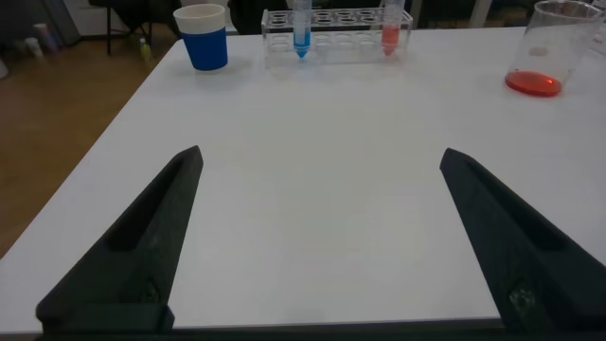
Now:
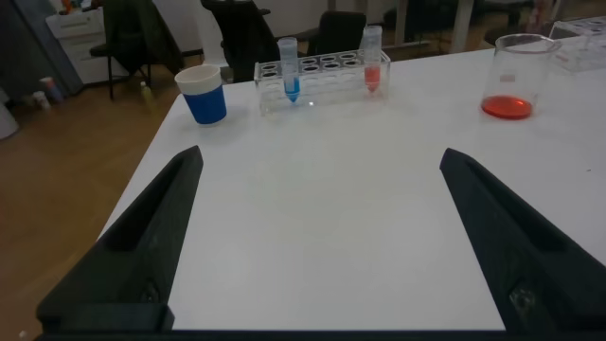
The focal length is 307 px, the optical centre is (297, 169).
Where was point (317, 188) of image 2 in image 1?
[321, 145]
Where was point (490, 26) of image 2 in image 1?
[507, 19]
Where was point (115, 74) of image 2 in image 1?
[114, 28]
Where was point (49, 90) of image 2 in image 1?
[43, 38]
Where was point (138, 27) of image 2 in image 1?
out of view
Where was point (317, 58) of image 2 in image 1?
[332, 11]
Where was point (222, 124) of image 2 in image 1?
[221, 72]
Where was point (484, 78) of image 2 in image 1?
[509, 54]
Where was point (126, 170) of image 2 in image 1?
hidden
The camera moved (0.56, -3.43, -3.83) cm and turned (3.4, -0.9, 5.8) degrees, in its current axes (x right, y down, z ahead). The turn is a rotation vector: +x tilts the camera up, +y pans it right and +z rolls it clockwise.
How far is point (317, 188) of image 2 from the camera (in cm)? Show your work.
Same point in image 1: (321, 145)
Lens distortion: small
With the camera's turn undone = (321, 145) rotated by (-3.4, 0.9, -5.8) degrees = (324, 161)
Parallax in y = 161 - 188 = -27 px
Pixels from centre = 161 - 169 = -8 px
Depth = (focal length * move down - pixels from centre * move ahead) / parallax = (307 * (-3.43) - (-8) * (-3.83)) / (-27) = (-1053.01 - 30.64) / (-27) = -1083.65 / (-27) = 40.1 cm
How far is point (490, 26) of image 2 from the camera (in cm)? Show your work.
Same point in image 1: (507, 19)
Lens distortion: small
With the camera's turn undone = (507, 19) rotated by (-3.4, 0.9, -5.8) degrees = (493, 19)
Parallax in y = 19 - 26 = -7 px, too small to triangulate
Depth: about 288.0 cm
